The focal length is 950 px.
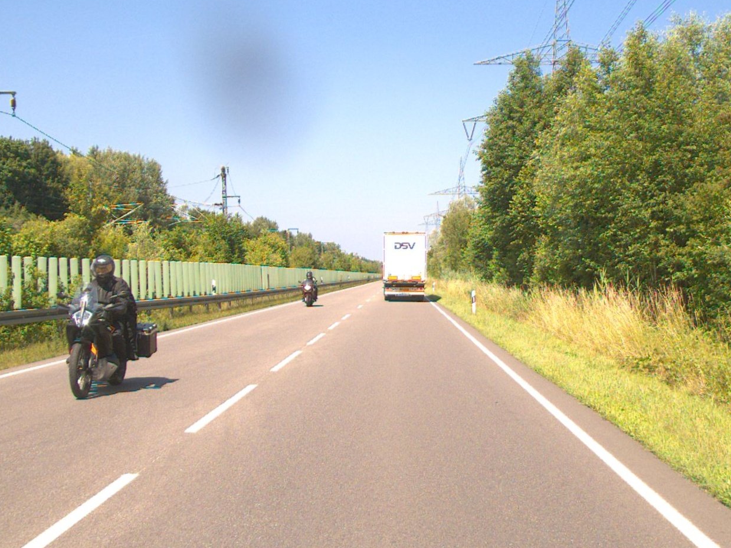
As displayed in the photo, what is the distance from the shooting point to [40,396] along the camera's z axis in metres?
12.3

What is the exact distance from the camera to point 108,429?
9.62 metres

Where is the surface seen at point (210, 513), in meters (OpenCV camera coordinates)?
(-0.99, 1.47, 6.21)

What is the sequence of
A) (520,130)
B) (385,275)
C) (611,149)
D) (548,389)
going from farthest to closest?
1. (385,275)
2. (520,130)
3. (611,149)
4. (548,389)

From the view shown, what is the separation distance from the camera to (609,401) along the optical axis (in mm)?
11154

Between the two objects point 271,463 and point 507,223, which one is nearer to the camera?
point 271,463

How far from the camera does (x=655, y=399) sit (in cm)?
1081

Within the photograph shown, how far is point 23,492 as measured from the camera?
6910 millimetres

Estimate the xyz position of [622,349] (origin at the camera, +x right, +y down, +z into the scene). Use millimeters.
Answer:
(4740, 1327, 17375)

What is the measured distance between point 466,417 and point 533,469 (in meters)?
2.96

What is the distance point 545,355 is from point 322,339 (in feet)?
23.5

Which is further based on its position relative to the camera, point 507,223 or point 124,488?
point 507,223

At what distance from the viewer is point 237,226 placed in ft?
196

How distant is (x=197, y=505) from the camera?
6.37m

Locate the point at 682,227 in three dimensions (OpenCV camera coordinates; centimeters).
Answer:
(834, -115, 2463)

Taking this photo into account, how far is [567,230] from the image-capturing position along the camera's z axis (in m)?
32.8

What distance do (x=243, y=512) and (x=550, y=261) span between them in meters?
31.4

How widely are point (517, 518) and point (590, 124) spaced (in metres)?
24.4

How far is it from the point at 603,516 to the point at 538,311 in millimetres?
22549

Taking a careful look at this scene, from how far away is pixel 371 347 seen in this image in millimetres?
20876

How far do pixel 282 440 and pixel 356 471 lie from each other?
156 cm

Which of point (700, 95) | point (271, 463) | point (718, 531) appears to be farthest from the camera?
point (700, 95)

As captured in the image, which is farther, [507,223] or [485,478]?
[507,223]
